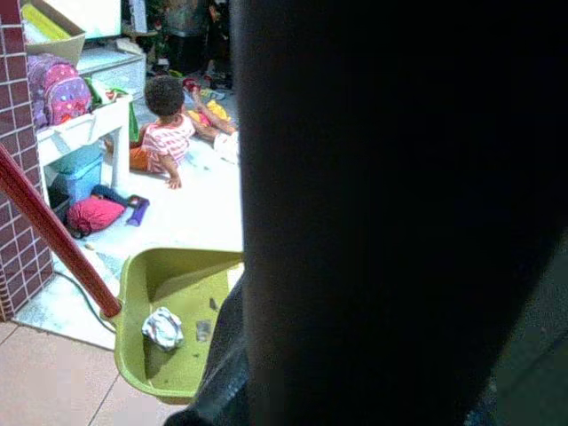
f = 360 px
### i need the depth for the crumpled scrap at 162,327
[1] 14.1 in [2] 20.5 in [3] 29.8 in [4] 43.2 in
[2] 20.5 in

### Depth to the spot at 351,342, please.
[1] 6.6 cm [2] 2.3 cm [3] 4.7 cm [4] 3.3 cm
[1] 6.6 cm

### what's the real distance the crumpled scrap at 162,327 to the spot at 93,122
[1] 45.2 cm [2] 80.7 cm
[2] 80.7 cm

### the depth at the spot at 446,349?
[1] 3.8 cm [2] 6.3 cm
[2] 6.3 cm

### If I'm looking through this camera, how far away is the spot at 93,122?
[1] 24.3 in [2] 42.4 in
[2] 42.4 in

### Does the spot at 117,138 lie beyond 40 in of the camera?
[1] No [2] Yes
[2] Yes

